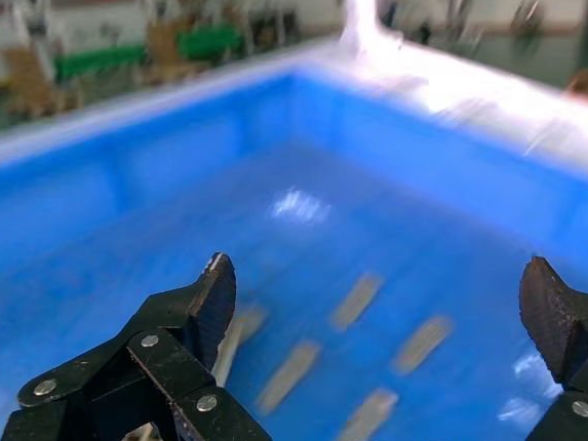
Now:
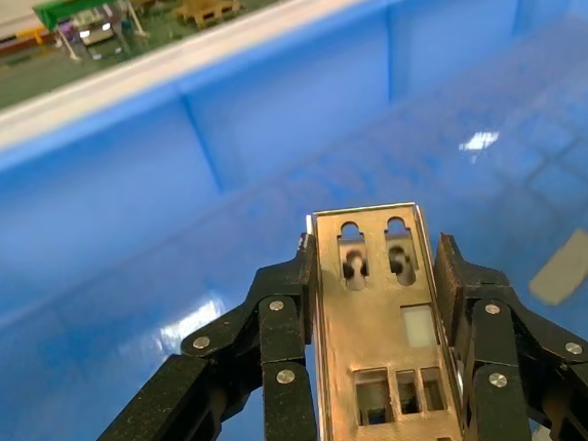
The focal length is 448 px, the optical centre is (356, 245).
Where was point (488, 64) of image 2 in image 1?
[219, 174]
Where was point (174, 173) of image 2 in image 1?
out of view
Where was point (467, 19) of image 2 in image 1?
[189, 142]
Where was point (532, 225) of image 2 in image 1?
hidden
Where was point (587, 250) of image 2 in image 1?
[251, 319]
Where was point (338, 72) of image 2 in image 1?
[54, 185]
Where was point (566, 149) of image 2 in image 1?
[260, 241]
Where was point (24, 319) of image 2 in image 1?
out of view
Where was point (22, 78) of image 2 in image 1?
out of view
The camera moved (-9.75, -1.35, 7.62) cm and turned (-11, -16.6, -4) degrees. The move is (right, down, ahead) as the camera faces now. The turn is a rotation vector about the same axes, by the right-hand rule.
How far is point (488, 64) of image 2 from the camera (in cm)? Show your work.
Same point in image 1: (219, 174)
Lens distortion: small
Without the rotation = (219, 174) rotated by (11, 16.6, 4) degrees = (358, 82)
Shift in x = 358 - 488 = -130 px
Pixels from centre = 358 - 356 = 2 px
Depth = (focal length * move right - pixels from centre * move ahead) / shift = (448 * (-9.75) - 2 * 7.62) / (-130) = (-4368 - 15.24) / (-130) = -4383.24 / (-130) = 33.7 cm
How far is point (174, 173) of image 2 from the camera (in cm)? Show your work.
Same point in image 1: out of view, so can't triangulate
Depth by eye ≈ 22.8 cm
